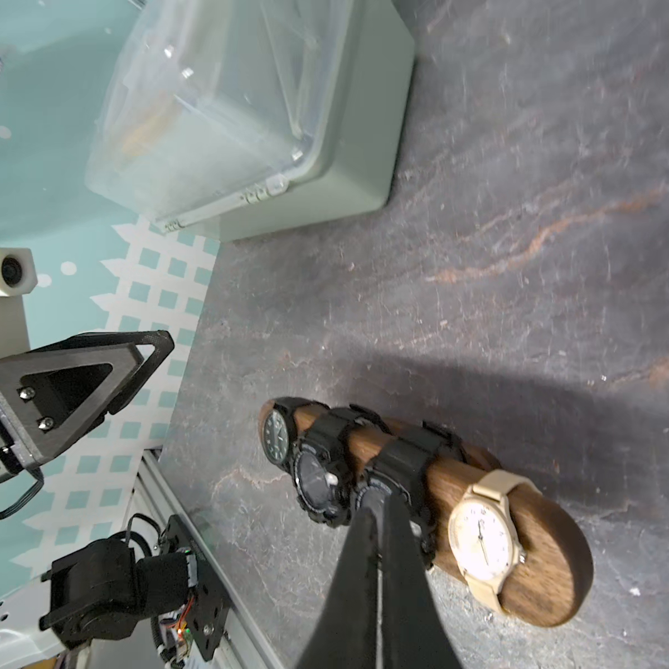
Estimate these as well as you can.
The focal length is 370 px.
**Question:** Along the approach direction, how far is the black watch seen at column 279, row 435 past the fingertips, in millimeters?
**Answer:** 162 mm.

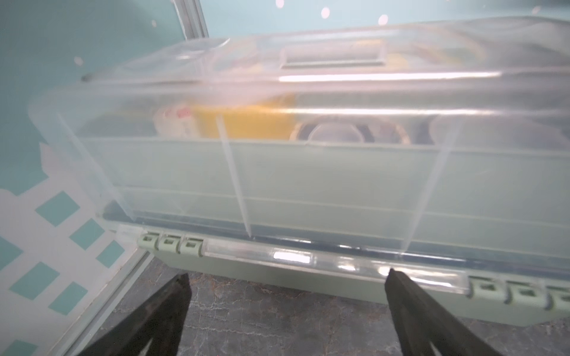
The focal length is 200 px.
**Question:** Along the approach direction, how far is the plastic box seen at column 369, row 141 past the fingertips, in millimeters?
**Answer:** 31 mm.

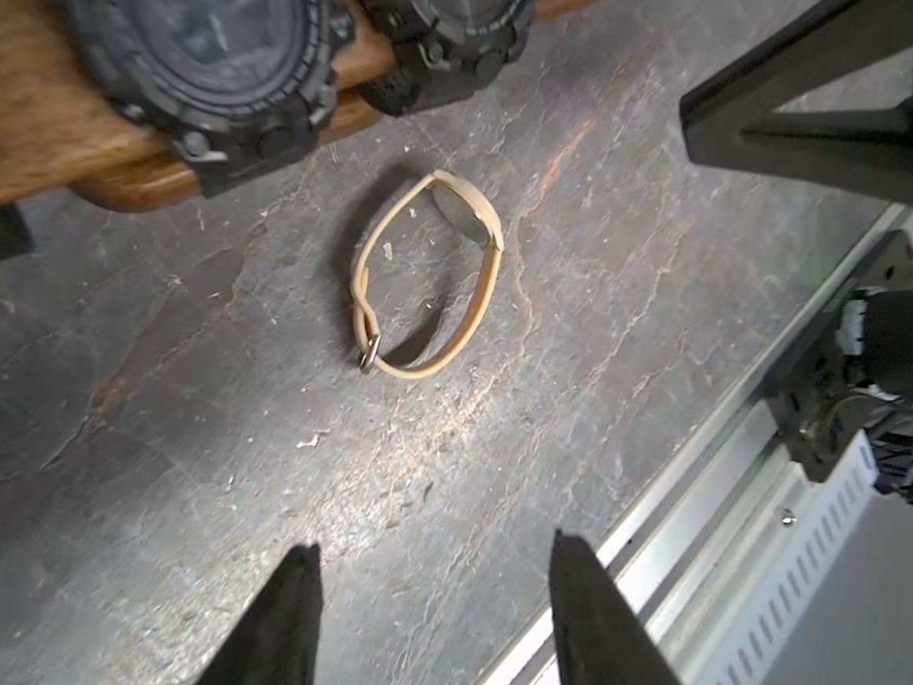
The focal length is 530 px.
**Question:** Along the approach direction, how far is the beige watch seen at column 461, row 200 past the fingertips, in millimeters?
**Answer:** 123 mm.

